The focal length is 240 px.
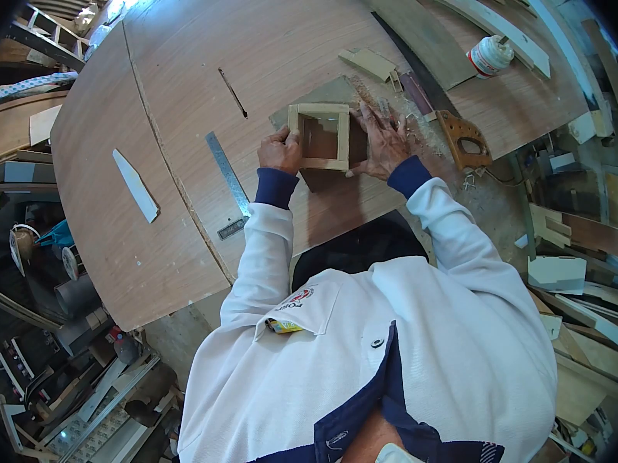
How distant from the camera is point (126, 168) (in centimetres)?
57.4

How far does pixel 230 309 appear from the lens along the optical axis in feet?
1.112

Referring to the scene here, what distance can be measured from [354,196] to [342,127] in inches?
6.59

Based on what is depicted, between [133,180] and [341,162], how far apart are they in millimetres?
626

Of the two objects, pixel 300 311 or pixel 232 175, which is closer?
pixel 300 311

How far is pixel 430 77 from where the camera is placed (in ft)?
1.301

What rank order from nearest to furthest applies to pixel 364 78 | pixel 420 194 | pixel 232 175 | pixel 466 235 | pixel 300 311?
pixel 300 311, pixel 466 235, pixel 420 194, pixel 364 78, pixel 232 175

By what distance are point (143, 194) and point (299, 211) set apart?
0.483 metres

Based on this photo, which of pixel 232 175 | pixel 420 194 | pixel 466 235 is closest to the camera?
pixel 466 235

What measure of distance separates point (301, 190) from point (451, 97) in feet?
1.393

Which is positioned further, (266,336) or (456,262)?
(456,262)

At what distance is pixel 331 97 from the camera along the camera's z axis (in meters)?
0.422

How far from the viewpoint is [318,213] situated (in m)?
0.527

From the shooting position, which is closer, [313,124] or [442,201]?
[442,201]

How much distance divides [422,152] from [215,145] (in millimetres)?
481

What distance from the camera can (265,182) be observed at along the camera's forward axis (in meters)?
0.352

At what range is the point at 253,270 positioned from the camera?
0.341 meters

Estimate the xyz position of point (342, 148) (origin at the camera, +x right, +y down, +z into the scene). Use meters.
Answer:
(0.058, -0.145, 0.392)

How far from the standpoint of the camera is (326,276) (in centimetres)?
34.6

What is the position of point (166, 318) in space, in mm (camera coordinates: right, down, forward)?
(-1293, 783, 1767)

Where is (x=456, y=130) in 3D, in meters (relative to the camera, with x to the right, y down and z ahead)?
(0.313, -0.217, 0.403)

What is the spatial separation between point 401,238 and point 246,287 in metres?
0.332

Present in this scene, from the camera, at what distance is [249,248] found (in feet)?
1.156
